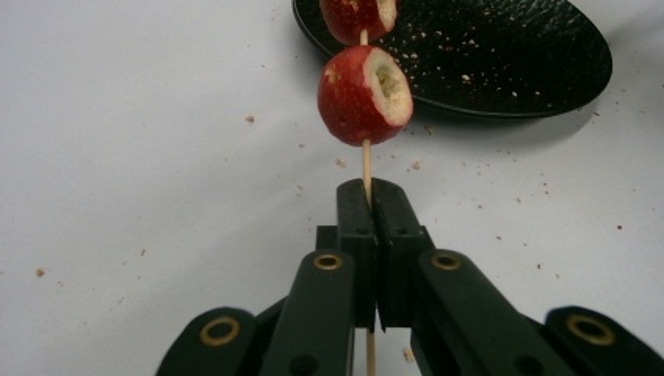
Query: The round black textured plate located at (501, 58) is the destination. Which way should the red cored fruit located at (365, 99) be pushed: left or right?
Result: right
Query: Does the red cored fruit located at (365, 99) have a width above 5 centimeters? True or false?
Result: false
Query: When the red cored fruit located at (365, 99) is moved over to the round black textured plate located at (501, 58), does it end up farther from the camera or closer to it?
Result: farther
